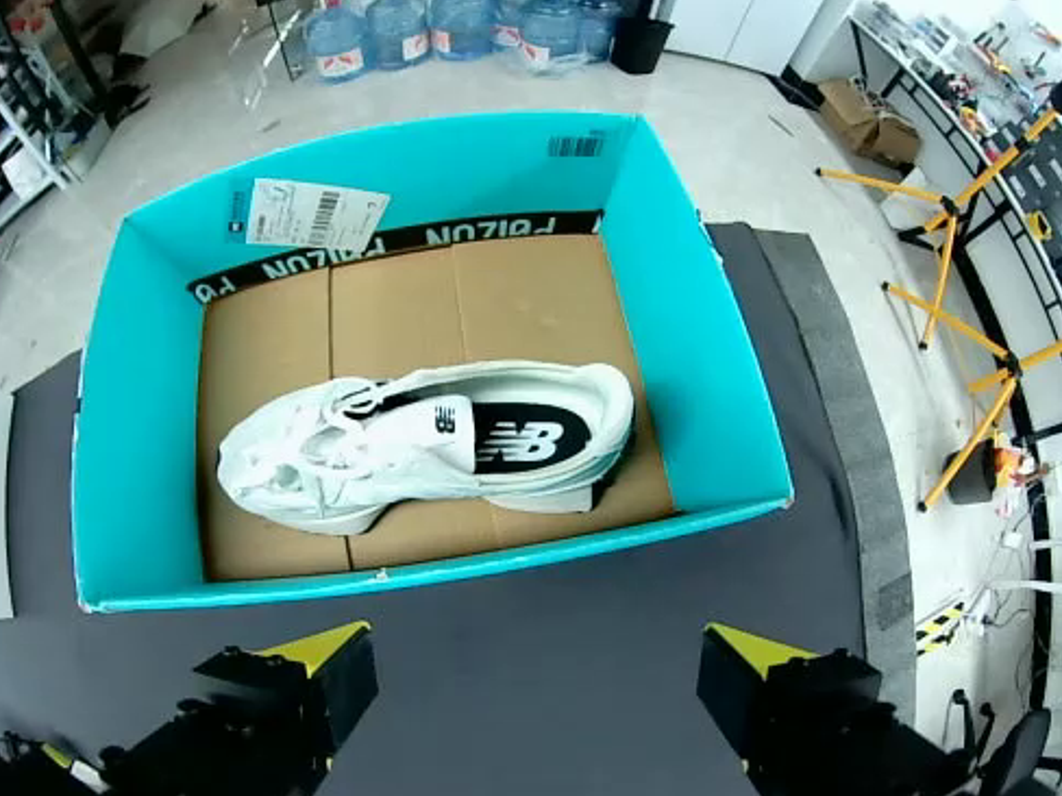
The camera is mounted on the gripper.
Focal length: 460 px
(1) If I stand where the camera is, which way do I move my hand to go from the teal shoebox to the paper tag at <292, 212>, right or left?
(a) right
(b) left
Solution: b
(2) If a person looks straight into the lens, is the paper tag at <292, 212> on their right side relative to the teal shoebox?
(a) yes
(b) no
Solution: a
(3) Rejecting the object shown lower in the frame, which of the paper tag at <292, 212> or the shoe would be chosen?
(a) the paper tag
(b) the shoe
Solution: a
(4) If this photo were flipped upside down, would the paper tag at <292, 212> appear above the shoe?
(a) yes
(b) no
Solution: b
